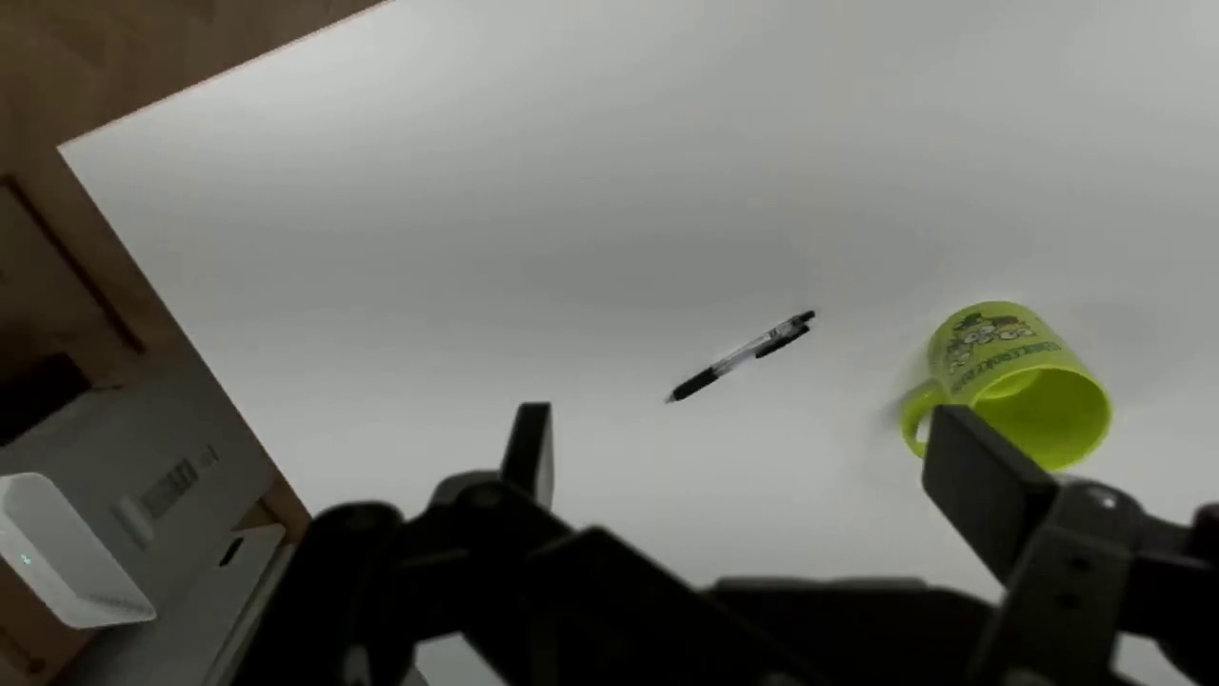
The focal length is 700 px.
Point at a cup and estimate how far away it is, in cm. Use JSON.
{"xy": [1009, 373], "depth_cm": 41.4}
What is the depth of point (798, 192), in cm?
48.3
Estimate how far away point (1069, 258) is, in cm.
47.9
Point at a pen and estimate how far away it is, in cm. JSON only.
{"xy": [793, 327], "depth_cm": 53.4}
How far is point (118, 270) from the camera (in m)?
1.444
